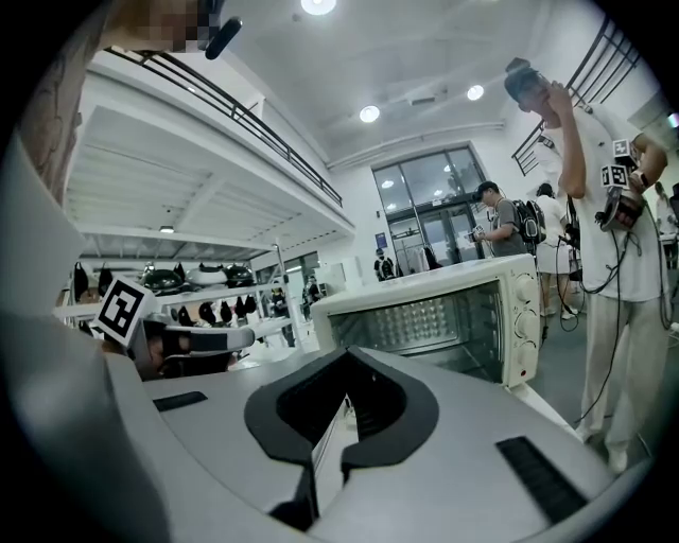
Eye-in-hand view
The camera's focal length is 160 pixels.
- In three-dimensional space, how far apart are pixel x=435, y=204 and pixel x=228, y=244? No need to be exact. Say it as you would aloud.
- four hundred seventy-one centimetres
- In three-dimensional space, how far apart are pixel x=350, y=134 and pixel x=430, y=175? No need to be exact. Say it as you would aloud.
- two hundred fifty-five centimetres
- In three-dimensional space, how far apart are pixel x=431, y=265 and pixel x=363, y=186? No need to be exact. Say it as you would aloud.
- three hundred centimetres
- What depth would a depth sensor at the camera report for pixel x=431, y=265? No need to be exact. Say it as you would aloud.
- three hundred sixty-four centimetres
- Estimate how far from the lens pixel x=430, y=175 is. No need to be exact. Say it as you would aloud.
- three hundred ninety-nine centimetres
